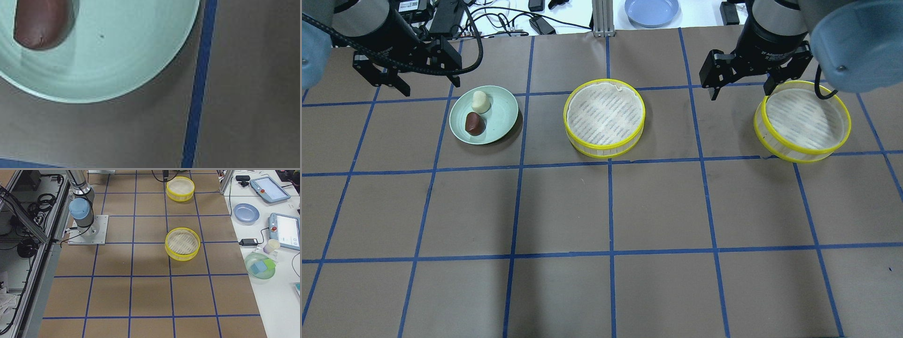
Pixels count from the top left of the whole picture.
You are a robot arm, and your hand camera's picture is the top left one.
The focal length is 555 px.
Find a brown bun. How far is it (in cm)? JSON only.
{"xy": [42, 7], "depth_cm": 43.0}
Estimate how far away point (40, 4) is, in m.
0.430
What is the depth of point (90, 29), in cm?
47.0
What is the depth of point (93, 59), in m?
0.471
